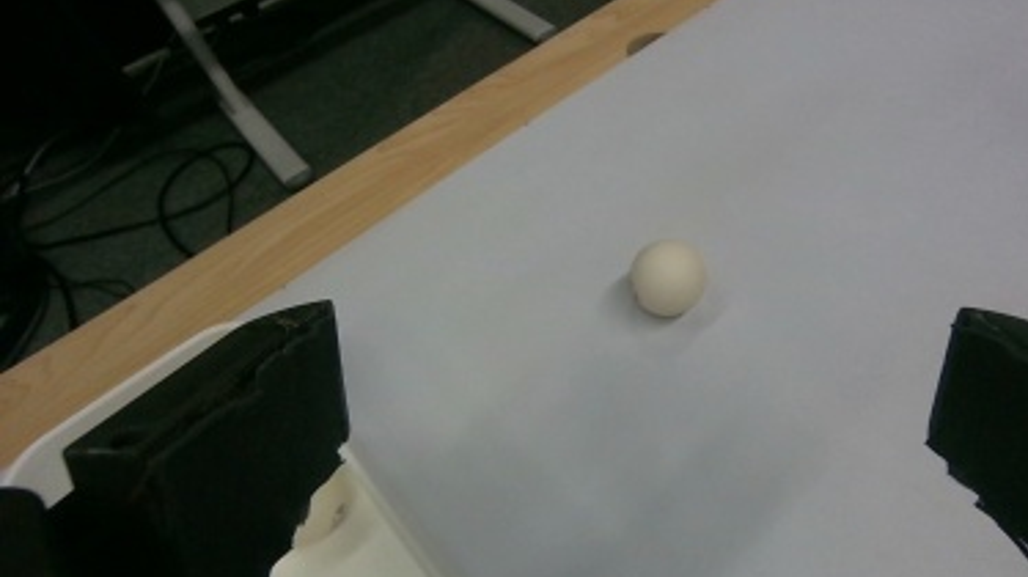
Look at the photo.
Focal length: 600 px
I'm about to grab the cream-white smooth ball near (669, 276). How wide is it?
0.04 m
